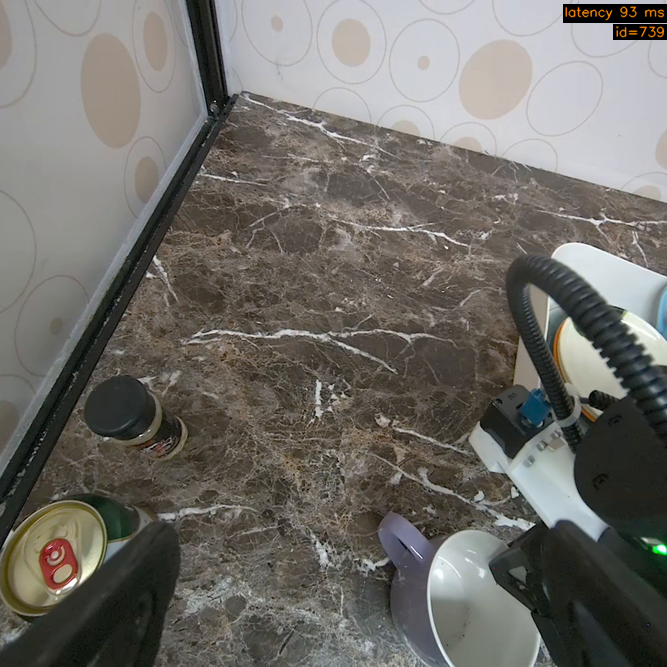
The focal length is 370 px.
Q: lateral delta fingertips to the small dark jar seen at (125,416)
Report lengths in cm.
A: Maybe 16.1 cm left.
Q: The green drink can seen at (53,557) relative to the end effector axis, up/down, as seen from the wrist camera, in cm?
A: Offset is 11.3 cm down.
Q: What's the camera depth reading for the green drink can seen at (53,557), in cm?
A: I'd say 21.1 cm.
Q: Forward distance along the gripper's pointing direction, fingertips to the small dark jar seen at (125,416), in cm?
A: 15.0 cm ahead.
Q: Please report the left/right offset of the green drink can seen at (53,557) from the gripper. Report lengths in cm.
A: Close to 17.1 cm left.
